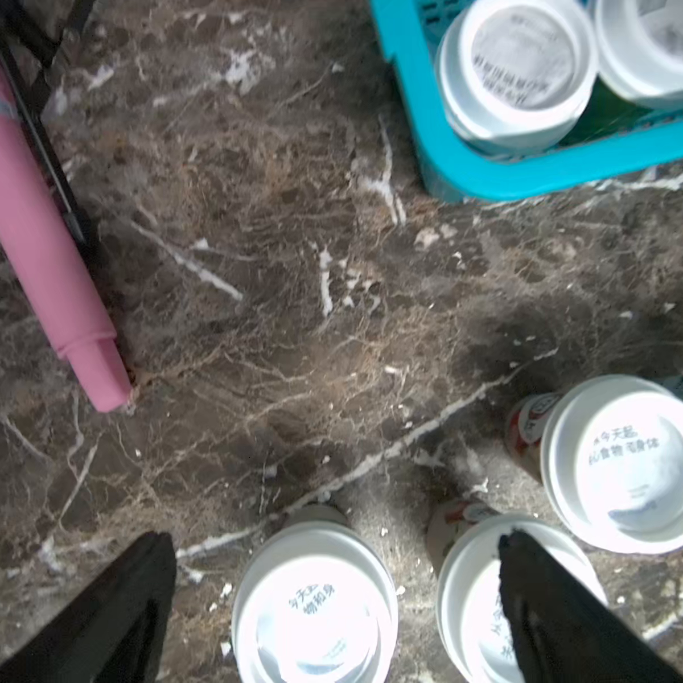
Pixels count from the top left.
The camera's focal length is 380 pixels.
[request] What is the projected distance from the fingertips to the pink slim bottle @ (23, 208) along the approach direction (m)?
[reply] 0.155 m.
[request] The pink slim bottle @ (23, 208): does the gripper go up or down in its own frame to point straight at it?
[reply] Up.
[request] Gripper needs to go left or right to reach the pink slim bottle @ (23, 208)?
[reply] Left.
